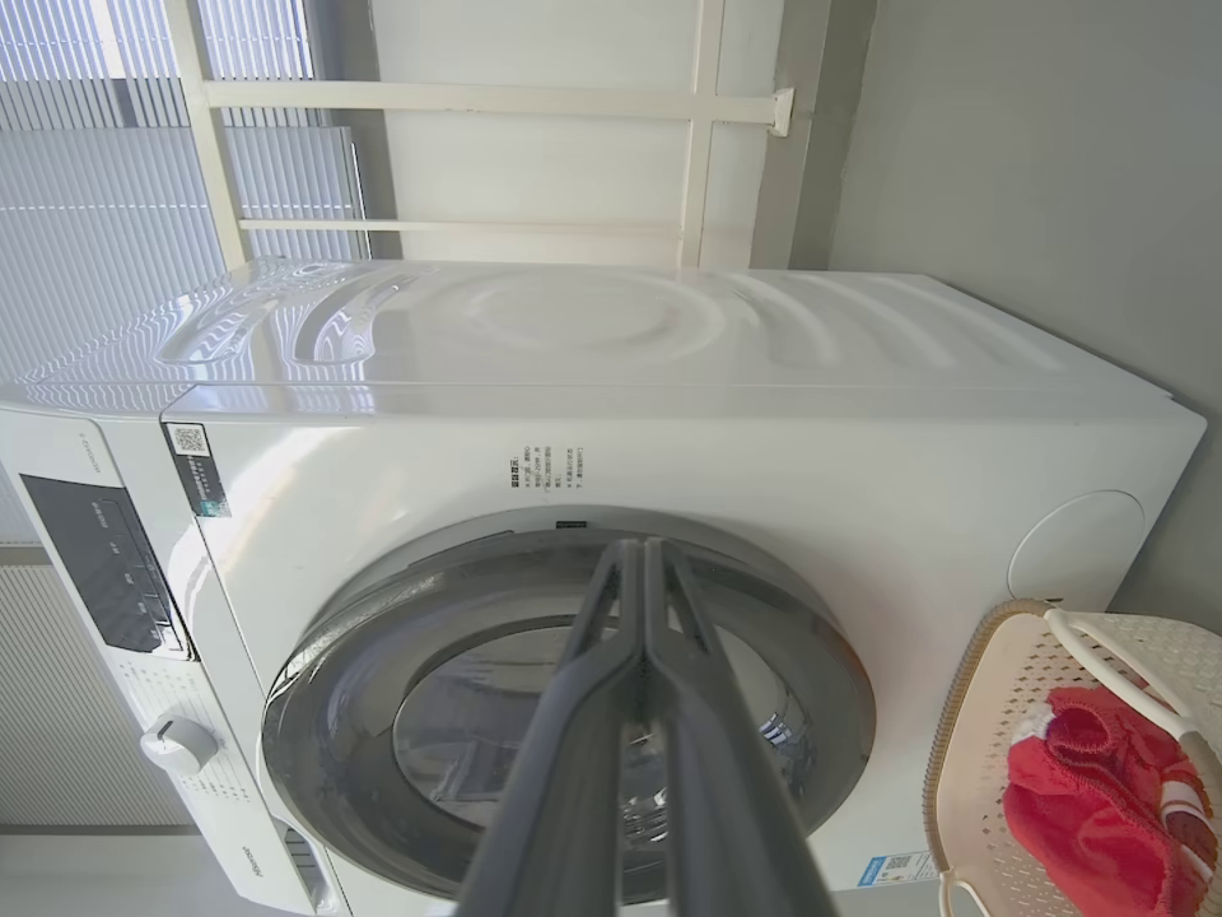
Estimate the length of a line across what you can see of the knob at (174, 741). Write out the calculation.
Real span ≈ 5.2 cm
Edge pixels: (154, 723), (202, 767)
Span in pixels = √((202 - 154)² + (767 - 723)²) = 65 px
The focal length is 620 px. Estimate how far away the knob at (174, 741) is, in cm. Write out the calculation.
Depth = focal length × real span / span in pixels = 620 × 5.2 / 65 = 49.6 cm
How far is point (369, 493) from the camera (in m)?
0.379
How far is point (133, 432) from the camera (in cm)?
36.4
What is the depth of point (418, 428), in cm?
36.8
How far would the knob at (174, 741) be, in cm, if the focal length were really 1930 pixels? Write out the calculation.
Depth = focal length × real span / span in pixels = 1930 × 5.2 / 65 = 154.4 cm
